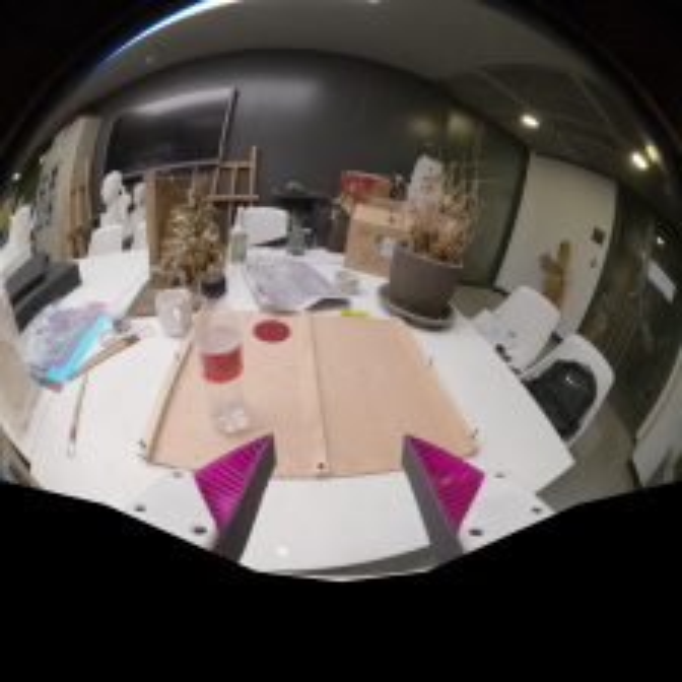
Measured from the camera, the white table at <534, 427> is 47.3cm away.
From where the picture was taken, the small red lid at <272, 330> is about 62.1cm away.
The distance from the camera to the potted plant at <427, 275> minus the distance to the spot at <199, 509> comes out to 62.3cm.
